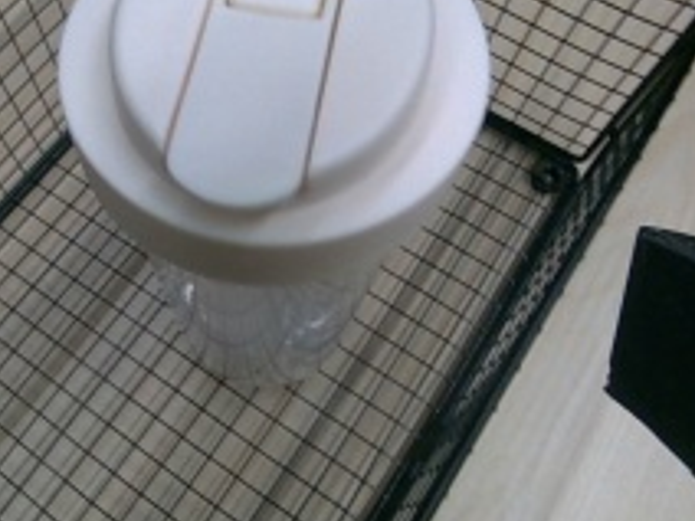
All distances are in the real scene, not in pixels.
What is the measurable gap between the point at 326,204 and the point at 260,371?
0.506ft

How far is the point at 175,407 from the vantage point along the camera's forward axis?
28.6 centimetres

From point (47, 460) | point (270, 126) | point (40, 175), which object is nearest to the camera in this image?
point (270, 126)

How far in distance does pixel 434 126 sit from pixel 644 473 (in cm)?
22.0

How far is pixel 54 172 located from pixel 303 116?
23.7 centimetres

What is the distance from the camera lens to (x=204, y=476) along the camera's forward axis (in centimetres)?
27.9

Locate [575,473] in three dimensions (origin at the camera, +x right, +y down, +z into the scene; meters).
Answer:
(0.085, 0.081, 0.298)

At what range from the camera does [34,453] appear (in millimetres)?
272

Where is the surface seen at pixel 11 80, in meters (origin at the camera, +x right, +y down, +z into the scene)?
(-0.169, -0.091, 0.332)

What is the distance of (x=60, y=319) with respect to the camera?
0.959 ft

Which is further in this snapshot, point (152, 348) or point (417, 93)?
point (152, 348)

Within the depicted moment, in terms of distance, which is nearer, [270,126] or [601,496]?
[270,126]

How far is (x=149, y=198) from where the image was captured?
12.0 cm

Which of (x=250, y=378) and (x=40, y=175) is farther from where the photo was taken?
(x=40, y=175)

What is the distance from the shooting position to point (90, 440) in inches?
10.92

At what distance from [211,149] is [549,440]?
22.8 centimetres

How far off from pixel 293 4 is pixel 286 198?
0.04 metres

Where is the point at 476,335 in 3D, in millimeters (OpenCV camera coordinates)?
(51, 30, 308)

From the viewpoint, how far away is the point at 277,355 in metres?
0.23

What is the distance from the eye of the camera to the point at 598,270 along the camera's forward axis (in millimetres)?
328

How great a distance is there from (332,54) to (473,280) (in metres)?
0.21

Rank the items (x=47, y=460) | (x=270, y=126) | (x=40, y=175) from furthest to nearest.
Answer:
1. (x=40, y=175)
2. (x=47, y=460)
3. (x=270, y=126)

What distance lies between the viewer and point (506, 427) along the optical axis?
30.1 centimetres
